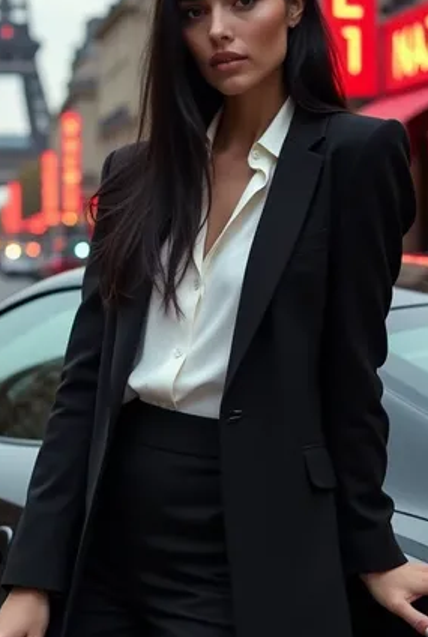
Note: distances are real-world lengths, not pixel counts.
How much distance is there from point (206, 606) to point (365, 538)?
0.71 ft

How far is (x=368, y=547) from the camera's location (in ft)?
5.91

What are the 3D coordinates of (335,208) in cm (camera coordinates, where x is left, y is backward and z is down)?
(-15, -181, -14)

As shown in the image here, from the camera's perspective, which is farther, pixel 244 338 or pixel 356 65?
pixel 356 65

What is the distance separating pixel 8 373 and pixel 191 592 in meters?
1.80

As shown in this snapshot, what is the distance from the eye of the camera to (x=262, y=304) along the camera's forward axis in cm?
176

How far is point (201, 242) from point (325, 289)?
192mm

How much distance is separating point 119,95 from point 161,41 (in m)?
64.0

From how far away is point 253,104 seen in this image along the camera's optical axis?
1.93m

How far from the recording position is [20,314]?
3436mm

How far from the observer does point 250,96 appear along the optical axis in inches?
75.9

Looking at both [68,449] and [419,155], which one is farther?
[419,155]

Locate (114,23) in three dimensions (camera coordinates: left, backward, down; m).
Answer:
(4.68, -67.45, -13.92)

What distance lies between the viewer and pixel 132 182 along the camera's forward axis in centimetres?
201

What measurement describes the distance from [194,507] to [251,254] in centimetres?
33

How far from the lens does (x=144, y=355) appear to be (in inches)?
74.5

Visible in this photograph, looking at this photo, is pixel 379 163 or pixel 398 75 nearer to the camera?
pixel 379 163

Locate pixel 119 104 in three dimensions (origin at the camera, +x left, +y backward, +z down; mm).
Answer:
(4285, -64840, -9693)

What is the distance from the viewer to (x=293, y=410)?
1.77m

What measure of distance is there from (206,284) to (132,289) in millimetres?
110

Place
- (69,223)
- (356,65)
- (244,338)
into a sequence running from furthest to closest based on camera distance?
(69,223), (356,65), (244,338)

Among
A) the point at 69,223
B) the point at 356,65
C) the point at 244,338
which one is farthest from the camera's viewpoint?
the point at 69,223

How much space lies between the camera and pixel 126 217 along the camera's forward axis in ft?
6.44
